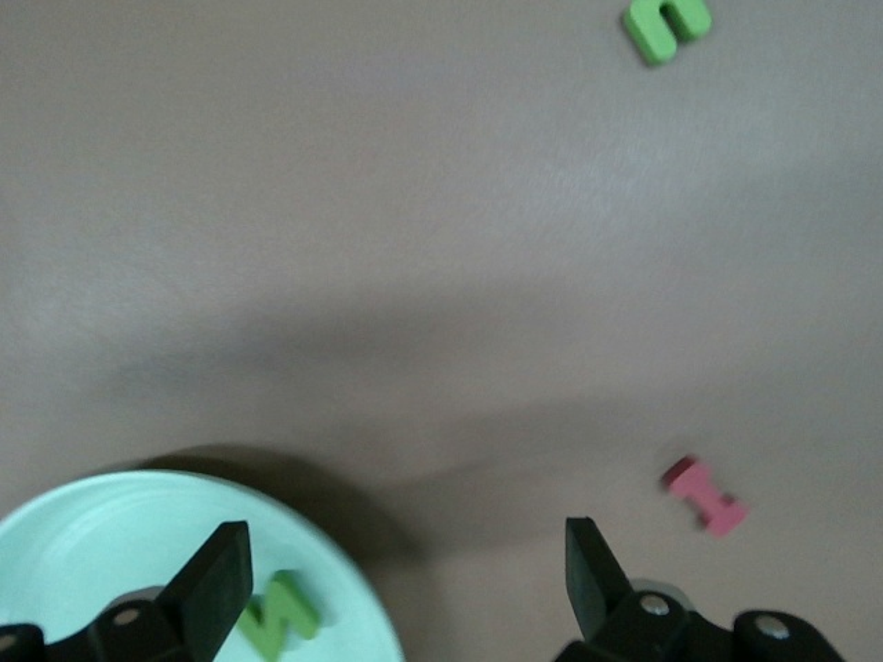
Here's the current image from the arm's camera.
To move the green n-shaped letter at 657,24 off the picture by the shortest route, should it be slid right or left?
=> right
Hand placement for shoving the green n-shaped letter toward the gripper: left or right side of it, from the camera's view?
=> right
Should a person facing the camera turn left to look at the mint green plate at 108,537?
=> no
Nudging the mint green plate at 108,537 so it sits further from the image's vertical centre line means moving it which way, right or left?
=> left
